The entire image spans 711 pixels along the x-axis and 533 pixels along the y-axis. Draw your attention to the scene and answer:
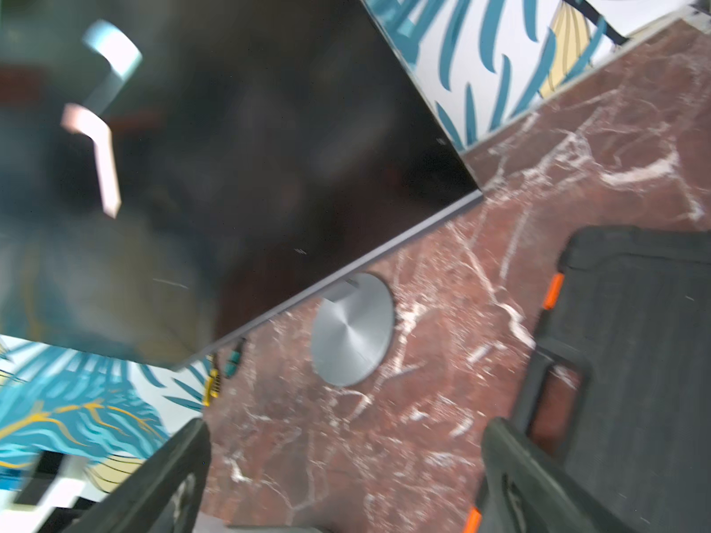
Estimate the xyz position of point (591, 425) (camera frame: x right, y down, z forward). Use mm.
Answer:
(184, 116, 242)

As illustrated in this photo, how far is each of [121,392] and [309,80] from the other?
872mm

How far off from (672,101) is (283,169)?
1.543ft

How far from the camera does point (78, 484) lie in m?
0.283

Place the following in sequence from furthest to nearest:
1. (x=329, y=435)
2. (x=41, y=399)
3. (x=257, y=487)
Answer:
(x=41, y=399) > (x=257, y=487) > (x=329, y=435)

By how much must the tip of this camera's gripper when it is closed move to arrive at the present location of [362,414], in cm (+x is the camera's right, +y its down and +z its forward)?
(1.3, 16.5, 37.5)

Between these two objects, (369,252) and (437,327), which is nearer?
(369,252)

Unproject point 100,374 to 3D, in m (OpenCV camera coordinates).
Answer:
(-0.621, 0.245, 0.707)

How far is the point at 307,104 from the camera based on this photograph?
0.650 ft

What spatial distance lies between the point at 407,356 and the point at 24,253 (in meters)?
0.469

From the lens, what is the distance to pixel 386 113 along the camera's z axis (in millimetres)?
207

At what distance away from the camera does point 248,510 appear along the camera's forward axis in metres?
0.544

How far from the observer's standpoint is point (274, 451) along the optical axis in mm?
561

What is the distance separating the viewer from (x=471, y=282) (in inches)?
17.43

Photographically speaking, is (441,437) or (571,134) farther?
(571,134)

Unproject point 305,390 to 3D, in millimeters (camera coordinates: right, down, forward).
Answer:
(-97, 221, 575)

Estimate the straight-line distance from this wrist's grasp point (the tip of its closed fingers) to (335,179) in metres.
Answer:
0.194

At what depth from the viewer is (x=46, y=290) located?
0.339 metres

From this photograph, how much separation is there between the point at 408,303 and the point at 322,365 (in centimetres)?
19.7

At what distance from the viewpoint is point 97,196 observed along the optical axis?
0.797 ft

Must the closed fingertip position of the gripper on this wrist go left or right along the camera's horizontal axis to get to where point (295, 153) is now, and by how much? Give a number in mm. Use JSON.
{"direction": "left", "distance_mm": 43}

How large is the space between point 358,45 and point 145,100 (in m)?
0.140

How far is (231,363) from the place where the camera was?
2.483 feet

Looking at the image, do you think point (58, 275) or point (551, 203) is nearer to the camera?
point (58, 275)

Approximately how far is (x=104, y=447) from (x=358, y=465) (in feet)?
2.073

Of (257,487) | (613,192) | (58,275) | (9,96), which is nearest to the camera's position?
(9,96)

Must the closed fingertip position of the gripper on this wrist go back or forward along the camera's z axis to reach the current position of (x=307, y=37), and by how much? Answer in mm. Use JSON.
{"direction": "forward", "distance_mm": 72}
